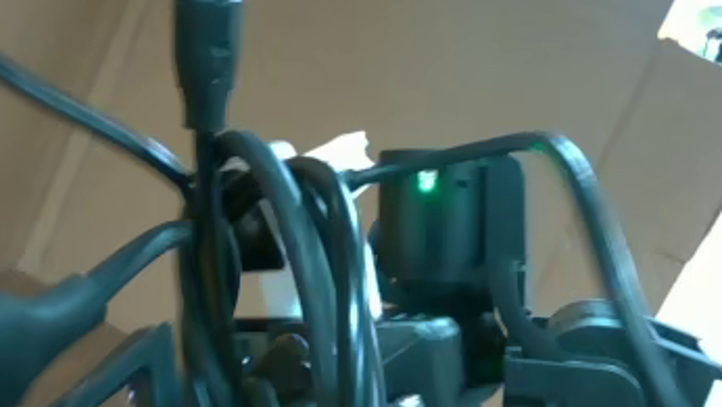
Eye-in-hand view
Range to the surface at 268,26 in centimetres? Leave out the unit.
87.2
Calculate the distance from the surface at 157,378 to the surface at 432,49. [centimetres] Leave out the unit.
64.6
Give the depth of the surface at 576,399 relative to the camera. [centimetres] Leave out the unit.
26.5
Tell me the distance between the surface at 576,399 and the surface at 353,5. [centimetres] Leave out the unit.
67.2
